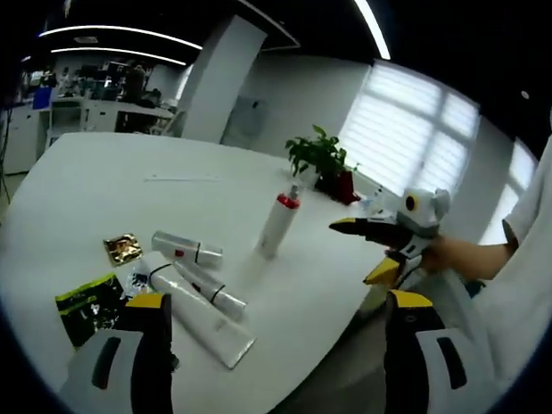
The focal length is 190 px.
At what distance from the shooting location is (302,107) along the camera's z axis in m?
2.769

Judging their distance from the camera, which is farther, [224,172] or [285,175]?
[285,175]

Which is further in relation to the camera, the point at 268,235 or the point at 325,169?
the point at 325,169

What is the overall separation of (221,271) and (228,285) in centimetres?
3.1

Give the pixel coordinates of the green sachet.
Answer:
(88, 308)

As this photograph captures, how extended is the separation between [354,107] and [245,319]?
2.871 meters

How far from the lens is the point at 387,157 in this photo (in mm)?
2130

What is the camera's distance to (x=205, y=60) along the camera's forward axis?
6.872ft

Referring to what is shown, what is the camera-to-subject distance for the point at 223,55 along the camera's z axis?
2094mm

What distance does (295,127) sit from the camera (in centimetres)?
287.6

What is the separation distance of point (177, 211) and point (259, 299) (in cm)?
26.8

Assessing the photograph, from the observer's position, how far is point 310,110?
8.845ft

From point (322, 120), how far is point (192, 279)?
9.425 feet

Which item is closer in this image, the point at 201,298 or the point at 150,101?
the point at 201,298

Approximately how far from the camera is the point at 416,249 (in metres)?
0.211

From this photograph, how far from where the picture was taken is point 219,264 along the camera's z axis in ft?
1.029

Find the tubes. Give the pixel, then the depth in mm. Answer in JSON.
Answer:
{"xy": [200, 298], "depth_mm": 216}

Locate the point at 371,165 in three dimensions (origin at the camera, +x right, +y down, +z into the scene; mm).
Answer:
(1281, -562, 2283)

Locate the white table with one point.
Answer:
(98, 183)

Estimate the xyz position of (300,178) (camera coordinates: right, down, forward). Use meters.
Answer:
(0.150, -0.170, 1.130)
